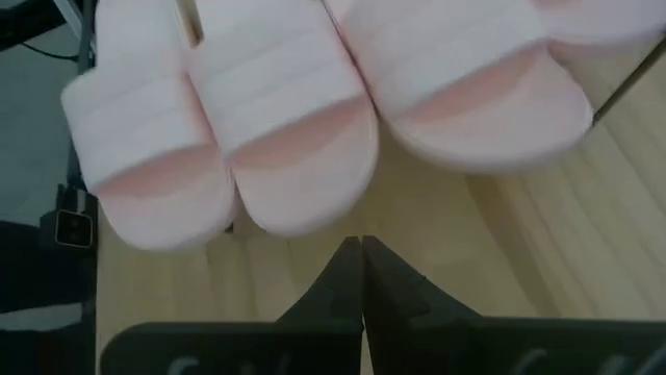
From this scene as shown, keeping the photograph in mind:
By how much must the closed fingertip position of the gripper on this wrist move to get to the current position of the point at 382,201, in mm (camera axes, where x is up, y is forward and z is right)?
(6, 252, 45)

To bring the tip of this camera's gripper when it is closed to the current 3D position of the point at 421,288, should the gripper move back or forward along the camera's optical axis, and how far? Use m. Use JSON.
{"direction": "back", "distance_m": 0.038}

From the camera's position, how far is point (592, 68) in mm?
356

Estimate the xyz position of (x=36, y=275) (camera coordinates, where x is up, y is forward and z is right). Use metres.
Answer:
(-0.110, 0.432, -0.379)

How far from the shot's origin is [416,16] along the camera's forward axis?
0.600ft

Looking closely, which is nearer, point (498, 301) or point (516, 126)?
point (516, 126)

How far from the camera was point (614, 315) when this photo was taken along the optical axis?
0.921ft

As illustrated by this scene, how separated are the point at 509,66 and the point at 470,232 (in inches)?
7.41

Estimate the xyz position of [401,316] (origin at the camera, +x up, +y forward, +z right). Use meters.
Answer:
(-0.024, 0.064, 0.014)

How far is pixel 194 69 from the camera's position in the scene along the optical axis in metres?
0.20

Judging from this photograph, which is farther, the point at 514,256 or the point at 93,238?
the point at 93,238

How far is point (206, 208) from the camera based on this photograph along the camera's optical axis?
208 millimetres

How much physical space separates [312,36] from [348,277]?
0.16 meters

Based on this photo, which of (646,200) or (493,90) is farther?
(646,200)

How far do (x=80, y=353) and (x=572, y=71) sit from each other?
2.083ft

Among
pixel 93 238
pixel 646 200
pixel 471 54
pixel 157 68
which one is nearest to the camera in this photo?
pixel 471 54

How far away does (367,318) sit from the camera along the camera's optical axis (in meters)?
0.09

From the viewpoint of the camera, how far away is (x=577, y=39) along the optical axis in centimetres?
18.5

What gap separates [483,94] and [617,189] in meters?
0.23

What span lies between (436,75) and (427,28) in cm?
2.7

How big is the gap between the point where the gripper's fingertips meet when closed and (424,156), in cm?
10.6

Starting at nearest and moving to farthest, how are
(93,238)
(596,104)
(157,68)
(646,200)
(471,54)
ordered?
1. (471,54)
2. (157,68)
3. (646,200)
4. (596,104)
5. (93,238)

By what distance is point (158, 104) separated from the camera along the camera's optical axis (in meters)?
0.21

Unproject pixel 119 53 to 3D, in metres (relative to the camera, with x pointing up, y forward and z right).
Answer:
(0.110, 0.270, -0.170)

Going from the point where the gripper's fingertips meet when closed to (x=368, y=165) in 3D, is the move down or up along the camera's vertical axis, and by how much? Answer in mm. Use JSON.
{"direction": "up", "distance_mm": 33}

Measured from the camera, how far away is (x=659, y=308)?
0.904 feet

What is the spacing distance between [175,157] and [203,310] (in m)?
0.23
